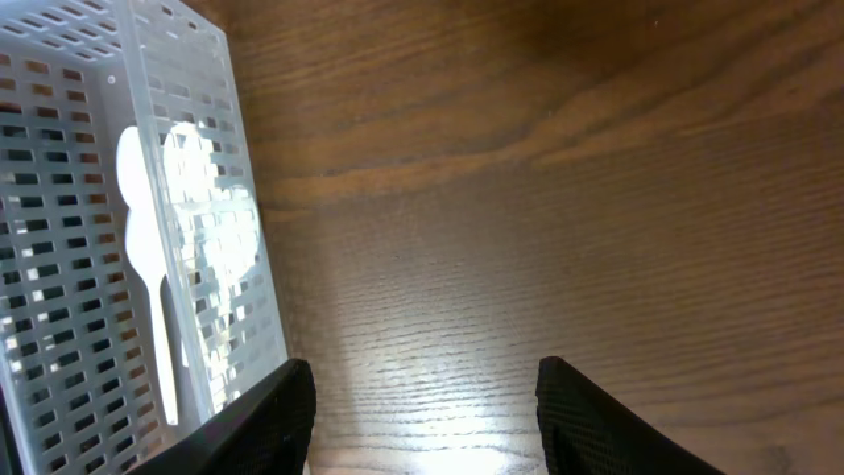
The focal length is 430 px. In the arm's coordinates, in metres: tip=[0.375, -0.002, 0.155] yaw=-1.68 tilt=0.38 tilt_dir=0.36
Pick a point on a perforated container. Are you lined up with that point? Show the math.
Perforated container: at (81, 81)
Spot straight below the gripper: (469, 268)
Offset right in the image ≈ -0.257 m
Offset up in the image ≈ 0.120 m
Image right, in the arm's axes = (cos(yaw), sin(yaw)) = (cos(-1.68), sin(-1.68)) = (-0.109, -0.994)
Image up, in the arm's axes = (-sin(yaw), cos(yaw)) = (0.994, -0.109)
Move = offset right · image right + offset up · image up = -0.257 · (-0.109, -0.994) + 0.120 · (0.994, -0.109) = (0.147, 0.242) m
Target = tip + move = (0.375, -0.002) + (0.147, 0.242) = (0.522, 0.240) m
Distance to move = √(0.147² + 0.242²) = 0.283 m
Lined up (within 0.02 m)? 0.283 ≥ 0.02, so no
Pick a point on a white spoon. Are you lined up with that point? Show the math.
White spoon: at (145, 252)
Spot straight below the gripper: (469, 268)
Offset right in the image ≈ -0.220 m
Offset up in the image ≈ 0.005 m
Image right, in the arm's axes = (cos(yaw), sin(yaw)) = (cos(-1.68), sin(-1.68)) = (-0.109, -0.994)
Image up, in the arm's axes = (-sin(yaw), cos(yaw)) = (0.994, -0.109)
Move = offset right · image right + offset up · image up = -0.220 · (-0.109, -0.994) + 0.005 · (0.994, -0.109) = (0.029, 0.218) m
Target = tip + move = (0.375, -0.002) + (0.029, 0.218) = (0.404, 0.216) m
Distance to move = √(0.029² + 0.218²) = 0.220 m
Lined up (within 0.02 m)? 0.220 ≥ 0.02, so no
